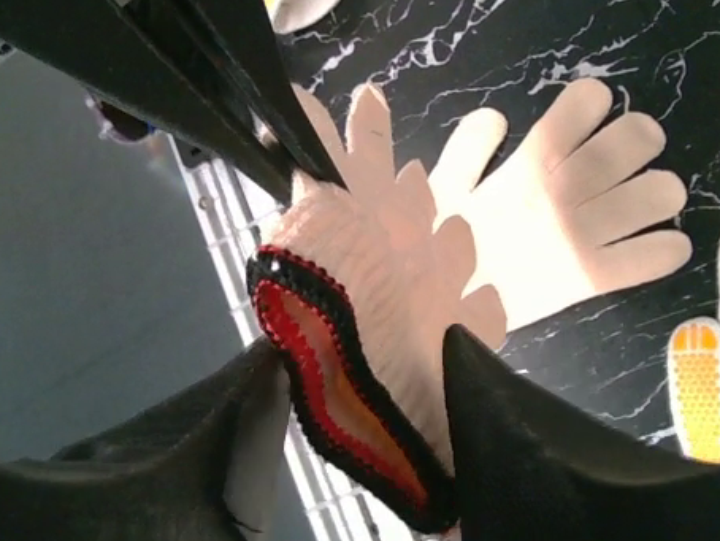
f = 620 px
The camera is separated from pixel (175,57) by 0.13 m.
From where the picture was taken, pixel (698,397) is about 0.32 m away.
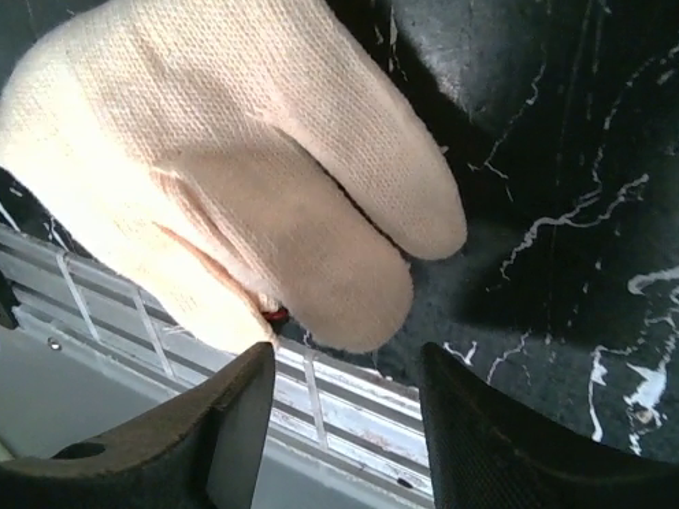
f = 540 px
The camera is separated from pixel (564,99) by 0.11 m.
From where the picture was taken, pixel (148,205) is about 0.13 m away.
